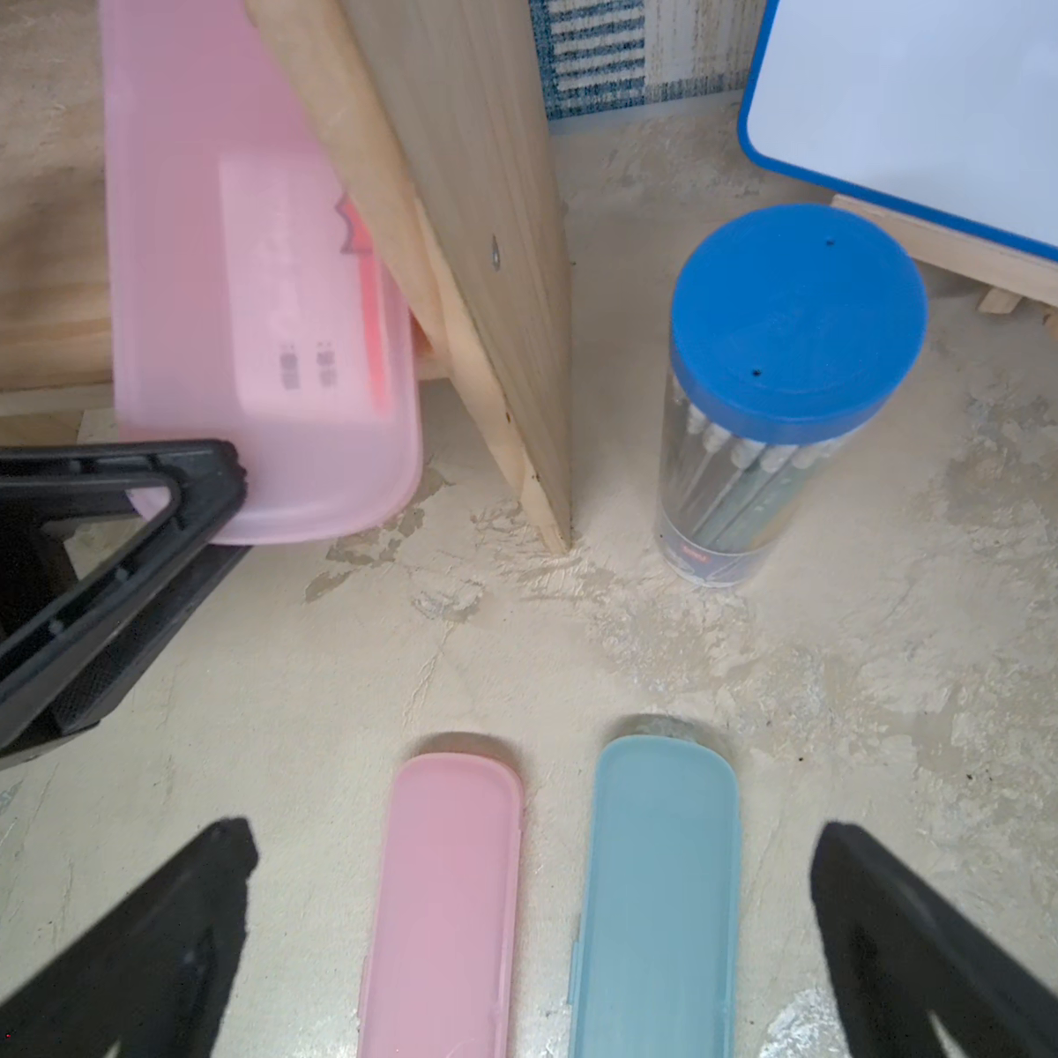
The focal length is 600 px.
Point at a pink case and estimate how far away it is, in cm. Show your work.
Pixel: (438, 964)
Edge pixels: (377, 903), (515, 913)
Apparent size = √((515 − 377)² + (913 − 903)²) = 138 px
True size ≈ 7.7 cm
Distance from the camera = focal length × true size ÷ apparent size = 600 × 7.7 ÷ 138 = 33.5 cm
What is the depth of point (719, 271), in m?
0.175
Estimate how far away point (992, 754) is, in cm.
30.5
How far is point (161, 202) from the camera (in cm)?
16.2
